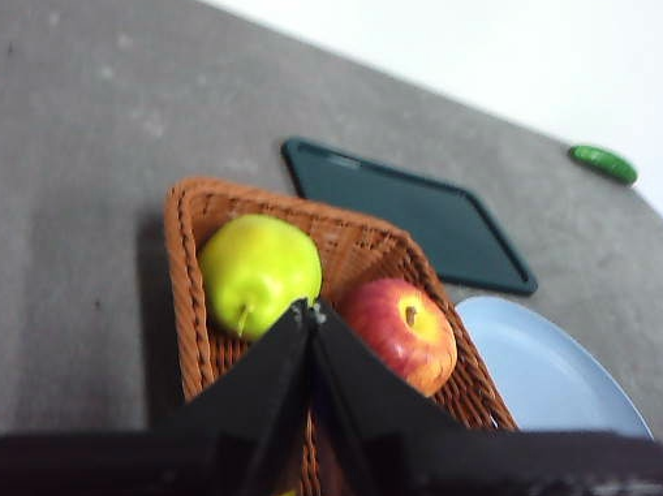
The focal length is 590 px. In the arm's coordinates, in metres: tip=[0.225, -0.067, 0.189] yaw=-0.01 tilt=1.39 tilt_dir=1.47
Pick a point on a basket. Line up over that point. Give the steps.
Basket: at (197, 277)
Where the gripper would land: below the image
Gap right in the image: about -0.004 m
Gap up in the image: about 0.129 m
Image right, in the arm's axes = (cos(yaw), sin(yaw)) = (cos(-0.01), sin(-0.01)) = (1.000, -0.010)
Image up, in the arm's axes = (-sin(yaw), cos(yaw)) = (0.010, 1.000)
Move = gap right * image right + gap up * image up = -0.004 * (1.000, -0.010) + 0.129 * (0.010, 1.000) = (-0.003, 0.129) m
New position = tip + move = (0.225, -0.067) + (-0.003, 0.129) = (0.222, 0.062) m
Length of the move = sqrt((-0.003)^2 + 0.129^2) = 0.129 m
Lined up to begin with (within 0.02 m)? 0.129 >= 0.02, so no
